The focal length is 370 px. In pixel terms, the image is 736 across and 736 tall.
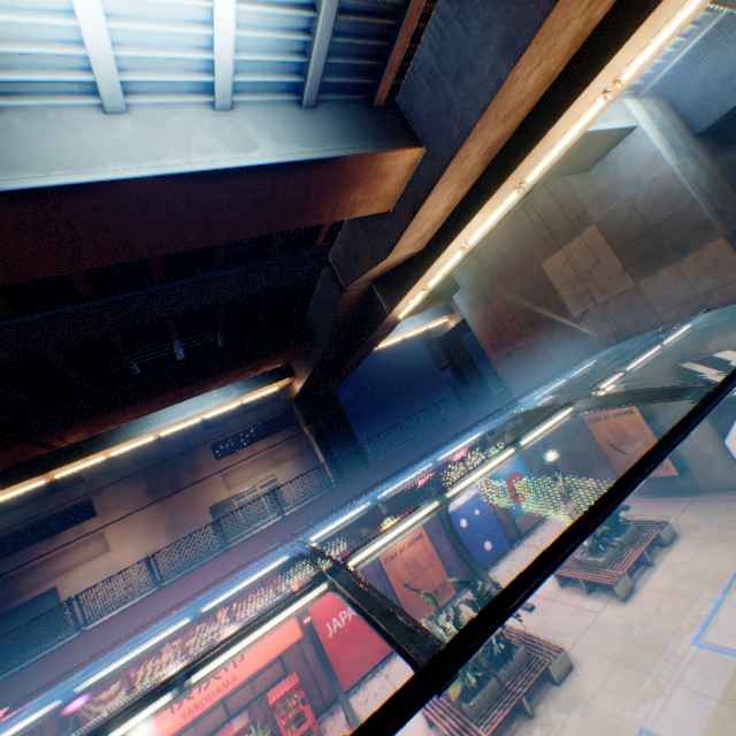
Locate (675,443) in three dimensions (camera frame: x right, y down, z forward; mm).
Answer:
(4428, 1084, 5297)

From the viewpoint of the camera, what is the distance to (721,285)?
12.8 m

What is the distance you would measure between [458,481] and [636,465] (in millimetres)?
3171

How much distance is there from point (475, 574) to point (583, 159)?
56.8ft

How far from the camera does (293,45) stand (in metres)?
6.68

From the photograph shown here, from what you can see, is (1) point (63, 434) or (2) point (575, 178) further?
(2) point (575, 178)

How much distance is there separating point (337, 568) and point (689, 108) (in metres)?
20.7

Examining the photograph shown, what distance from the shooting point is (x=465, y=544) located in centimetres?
1809

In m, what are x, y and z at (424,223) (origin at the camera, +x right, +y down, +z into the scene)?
(1.57, -3.98, 10.16)

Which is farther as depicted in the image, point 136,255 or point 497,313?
point 497,313

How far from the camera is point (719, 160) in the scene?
14758mm

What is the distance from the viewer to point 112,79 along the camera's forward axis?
552 centimetres

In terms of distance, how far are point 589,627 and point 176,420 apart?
1993 centimetres

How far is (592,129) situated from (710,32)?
6359 mm

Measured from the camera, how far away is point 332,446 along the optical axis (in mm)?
26812

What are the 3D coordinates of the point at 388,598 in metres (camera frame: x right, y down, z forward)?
(0.25, 2.82, 4.50)

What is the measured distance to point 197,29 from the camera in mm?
5688

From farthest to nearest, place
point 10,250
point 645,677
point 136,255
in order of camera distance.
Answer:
point 645,677 → point 136,255 → point 10,250

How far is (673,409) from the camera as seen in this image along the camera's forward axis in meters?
15.5

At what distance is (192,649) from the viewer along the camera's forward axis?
13.2m

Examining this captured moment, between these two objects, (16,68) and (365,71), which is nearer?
(16,68)

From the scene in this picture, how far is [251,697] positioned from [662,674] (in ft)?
43.0

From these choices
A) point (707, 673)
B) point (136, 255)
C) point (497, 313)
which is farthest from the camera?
point (497, 313)
